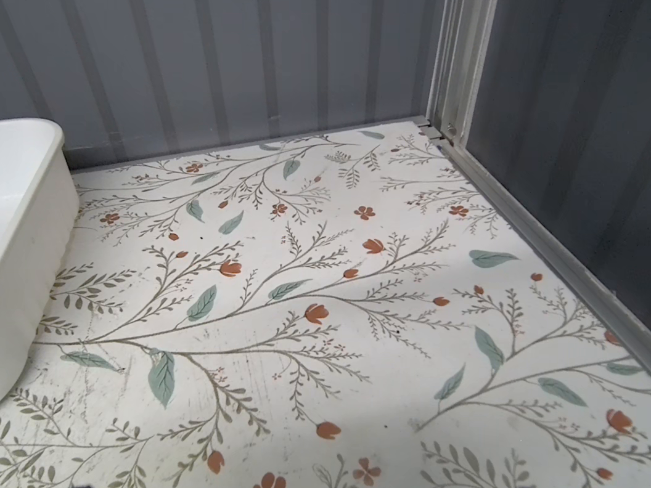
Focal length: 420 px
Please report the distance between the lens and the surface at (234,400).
21.9 centimeters
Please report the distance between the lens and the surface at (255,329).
25.5 centimeters
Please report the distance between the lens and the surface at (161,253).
30.8 centimeters
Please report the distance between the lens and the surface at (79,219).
34.1 centimeters
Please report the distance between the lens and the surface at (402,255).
30.4 centimeters
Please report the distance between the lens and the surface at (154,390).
22.2 centimeters
